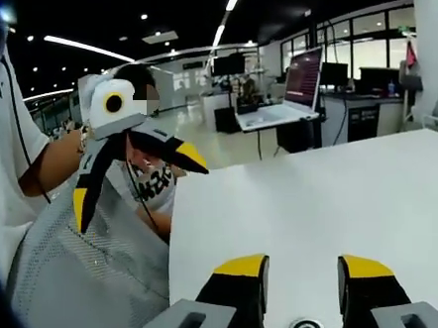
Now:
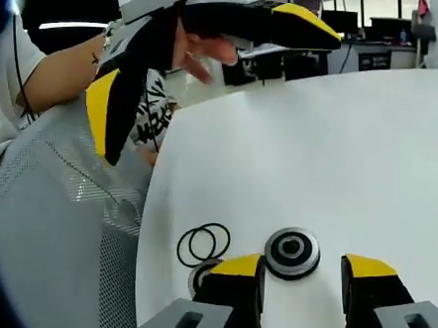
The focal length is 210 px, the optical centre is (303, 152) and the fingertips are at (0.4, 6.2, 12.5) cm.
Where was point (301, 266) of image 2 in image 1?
out of view
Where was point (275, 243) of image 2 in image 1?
out of view
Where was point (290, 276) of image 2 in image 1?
out of view
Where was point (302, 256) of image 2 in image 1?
out of view
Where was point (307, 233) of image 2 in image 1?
[317, 321]
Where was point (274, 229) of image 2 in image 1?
[293, 318]
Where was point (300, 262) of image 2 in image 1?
out of view
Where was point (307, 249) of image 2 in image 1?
out of view
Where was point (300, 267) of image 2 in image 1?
out of view
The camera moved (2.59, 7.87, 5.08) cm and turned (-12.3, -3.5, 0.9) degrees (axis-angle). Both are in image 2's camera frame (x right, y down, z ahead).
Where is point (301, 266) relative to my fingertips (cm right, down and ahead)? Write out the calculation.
In image 1: out of view, so can't triangulate
Depth by eye ~ 13.3 cm
Right of the camera ~ -0.1 cm
Down from the camera ~ 8.1 cm
Offset = (right, down, depth) - fingertips = (-0.1, 8.1, 13.3) - (0.4, 6.2, 12.5) = (-0.5, 1.9, 0.8) cm
Between the fingers? no
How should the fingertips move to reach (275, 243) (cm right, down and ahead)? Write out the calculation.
In image 1: out of view, so can't triangulate
Depth by eye ~ 14.9 cm
Right of the camera ~ -2.1 cm
Down from the camera ~ 7.0 cm
Offset = (right, down, depth) - fingertips = (-2.1, 7.0, 14.9) - (0.4, 6.2, 12.5) = (-2.5, 0.8, 2.4) cm
Between the fingers? no
